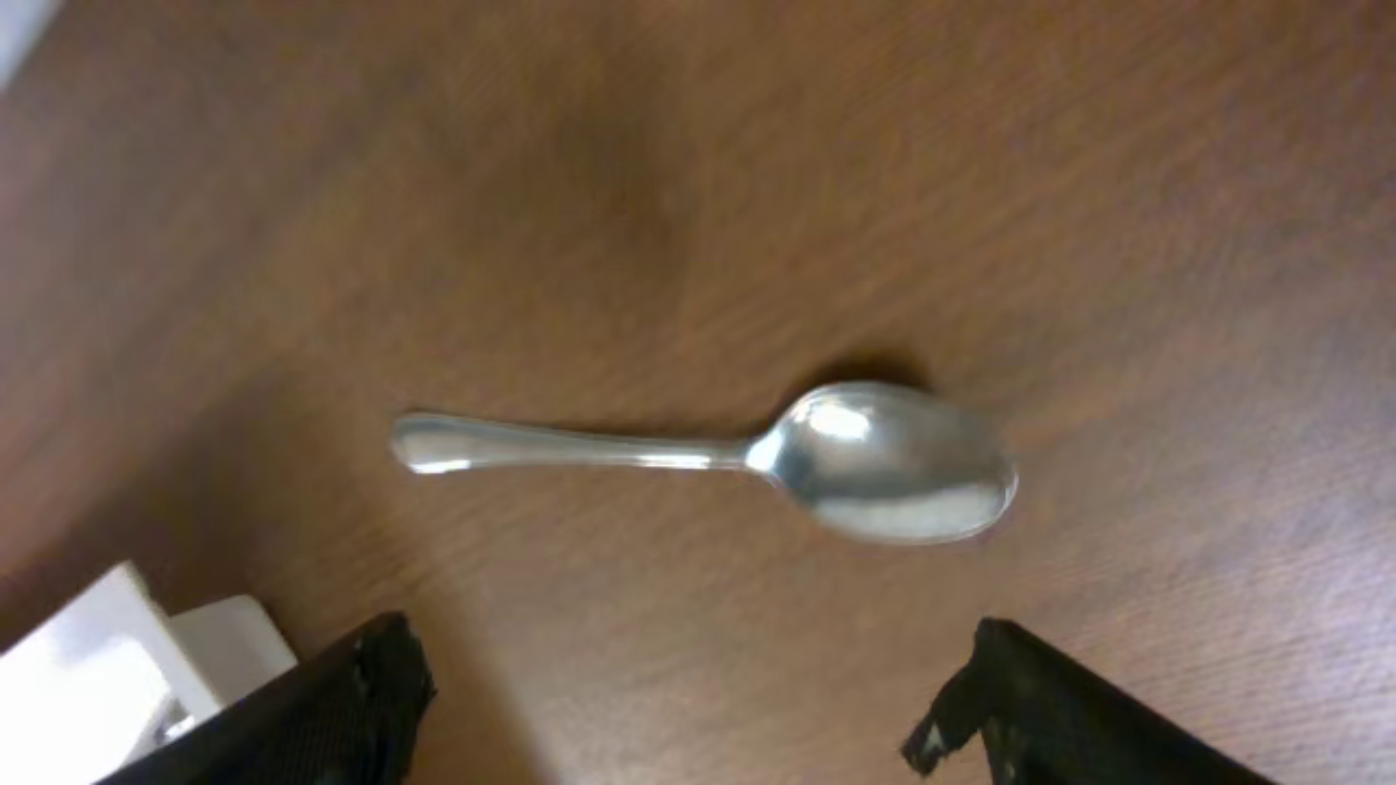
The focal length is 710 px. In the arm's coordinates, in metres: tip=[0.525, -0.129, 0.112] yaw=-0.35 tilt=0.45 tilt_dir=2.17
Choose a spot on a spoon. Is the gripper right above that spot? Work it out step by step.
Spoon: pixel (875, 454)
Where the gripper would land: (834, 458)
Error right in the image ≈ 0.011 m
Error up in the image ≈ 0.002 m
Image right, in the arm's axes = (cos(yaw), sin(yaw)) = (cos(-0.35), sin(-0.35)) = (0.939, -0.343)
Image up, in the arm's axes = (-sin(yaw), cos(yaw)) = (0.343, 0.939)
Move = error right × image right + error up × image up = 0.011 × (0.939, -0.343) + 0.002 × (0.343, 0.939) = (0.011, -0.002) m
New position = tip + move = (0.525, -0.129) + (0.011, -0.002) = (0.536, -0.131) m
Length of the move = √(0.011² + (-0.002)²) = 0.011 m
Lined up (within 0.02 m)? 0.011 < 0.02, so yes
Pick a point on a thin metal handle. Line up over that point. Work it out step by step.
Thin metal handle: pixel (443, 443)
Where the gripper would land: (834, 458)
Error right in the image ≈ -0.129 m
Error up in the image ≈ -0.008 m, ignoring height (the point only appears above the landing spot because of the viewpoint)
Image right, in the arm's axes = (cos(yaw), sin(yaw)) = (cos(-0.35), sin(-0.35)) = (0.939, -0.343)
Image up, in the arm's axes = (-sin(yaw), cos(yaw)) = (0.343, 0.939)
Move = error right × image right + error up × image up = -0.129 × (0.939, -0.343) + (-0.008) × (0.343, 0.939) = (-0.124, 0.037) m
New position = tip + move = (0.525, -0.129) + (-0.124, 0.037) = (0.401, -0.092) m
Length of the move = √((-0.124)² + 0.037²) = 0.129 m
Already lined up (within 0.02 m)? 0.129 ≥ 0.02, so no
